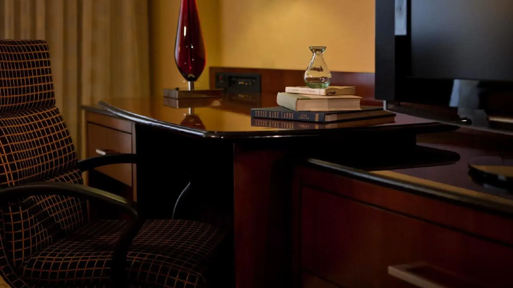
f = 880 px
Report the point-to-point distance between the hardcover book seen at column 318, row 115 and the chair armrest seen at column 54, row 190. Roughly is fine.
2 ft
I'd like the distance from the camera to the chair backrest.
(A) 3 ft
(B) 2 ft
(C) 7 ft
(D) 1 ft
C
The spot at column 484, row 23 from the spot at column 58, row 228, distance?
(A) 4 ft
(B) 8 ft
(C) 2 ft
A
The spot at column 414, row 22 from the spot at column 157, row 210, distance?
(A) 2 ft
(B) 4 ft
(C) 6 ft
(D) 1 ft
B
